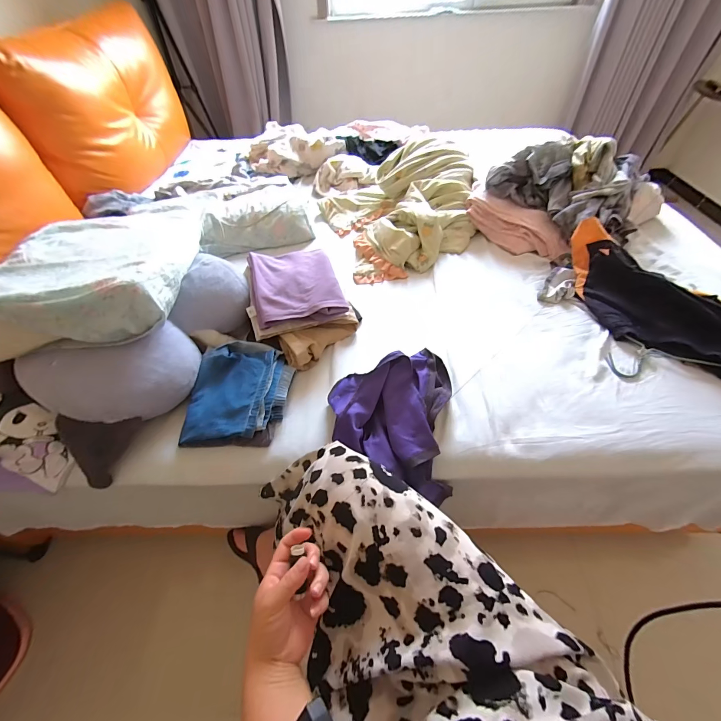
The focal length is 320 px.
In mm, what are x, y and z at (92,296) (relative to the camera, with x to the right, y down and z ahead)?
(-407, -97, 493)

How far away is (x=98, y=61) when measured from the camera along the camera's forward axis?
117.4 centimetres

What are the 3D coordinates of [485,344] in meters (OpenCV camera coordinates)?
(0.286, -0.036, 0.744)

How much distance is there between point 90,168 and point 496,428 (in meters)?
1.60

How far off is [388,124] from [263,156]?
613 millimetres

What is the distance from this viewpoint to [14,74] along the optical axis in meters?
0.91

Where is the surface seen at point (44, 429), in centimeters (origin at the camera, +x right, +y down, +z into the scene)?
(-56.6, 12.4, 58.1)

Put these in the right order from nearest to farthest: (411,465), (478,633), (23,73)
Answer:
1. (478,633)
2. (411,465)
3. (23,73)

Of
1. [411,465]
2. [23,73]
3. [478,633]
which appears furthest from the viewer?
[23,73]

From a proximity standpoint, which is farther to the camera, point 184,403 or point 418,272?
point 418,272

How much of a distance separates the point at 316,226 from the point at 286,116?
5.560 feet

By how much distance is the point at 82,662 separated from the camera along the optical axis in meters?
1.26

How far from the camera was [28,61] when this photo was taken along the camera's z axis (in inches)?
37.21

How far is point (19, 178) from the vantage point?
0.91 meters

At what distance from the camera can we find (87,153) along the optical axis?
3.796ft

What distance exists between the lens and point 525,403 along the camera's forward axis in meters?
0.65

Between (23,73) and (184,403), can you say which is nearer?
(184,403)

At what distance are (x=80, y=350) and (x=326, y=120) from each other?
2.56m

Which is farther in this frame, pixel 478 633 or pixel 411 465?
pixel 411 465

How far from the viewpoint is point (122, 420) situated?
1.888ft

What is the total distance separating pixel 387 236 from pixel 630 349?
0.66m

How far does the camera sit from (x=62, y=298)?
0.48 metres

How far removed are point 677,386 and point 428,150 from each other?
99.3 cm
